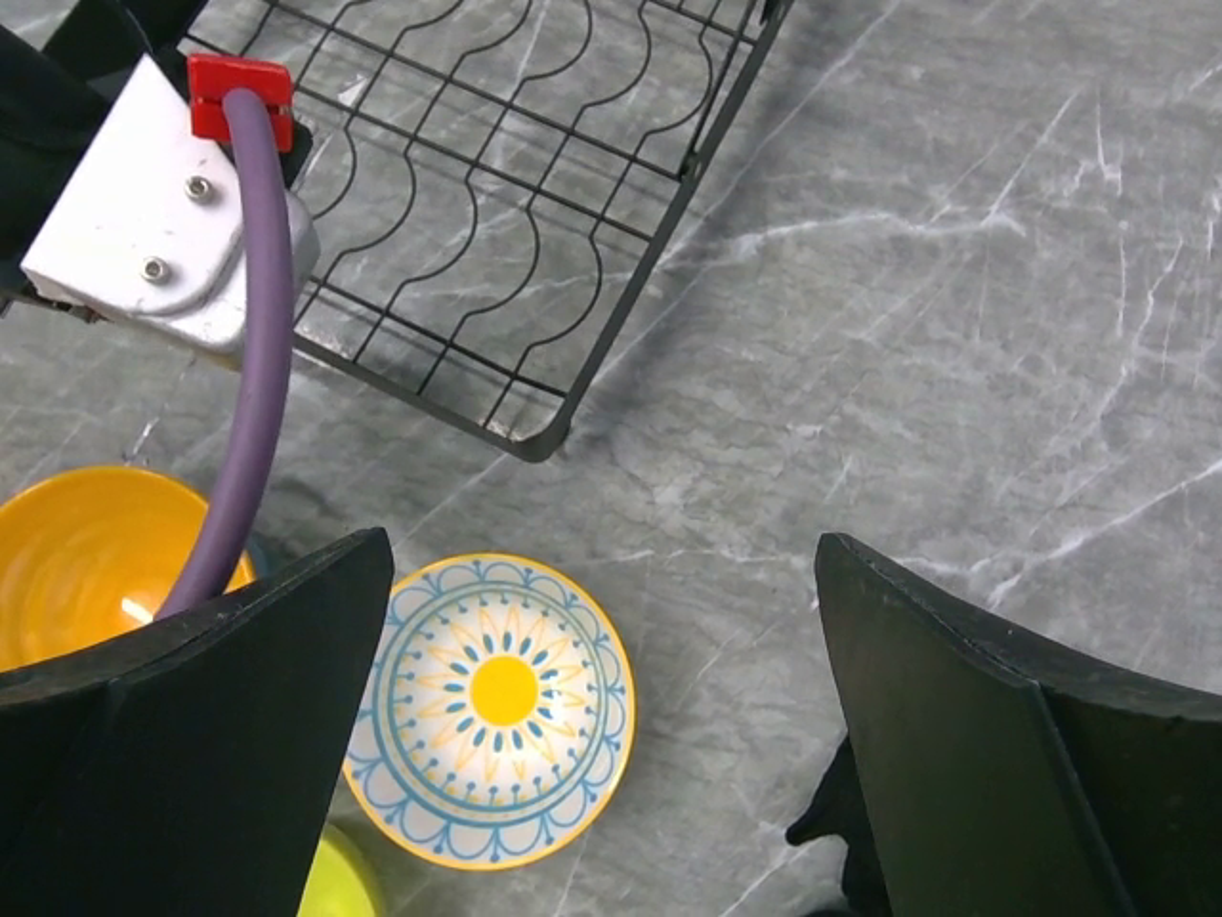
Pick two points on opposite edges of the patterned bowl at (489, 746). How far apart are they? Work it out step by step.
True size: about 12.2 cm
Edge pixels: (455, 866), (542, 565)
Apparent size = sqrt((542 - 455)^2 + (866 - 565)^2) = 313 px
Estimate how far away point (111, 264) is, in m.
0.154
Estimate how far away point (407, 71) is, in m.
0.413
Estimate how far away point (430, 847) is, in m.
0.294
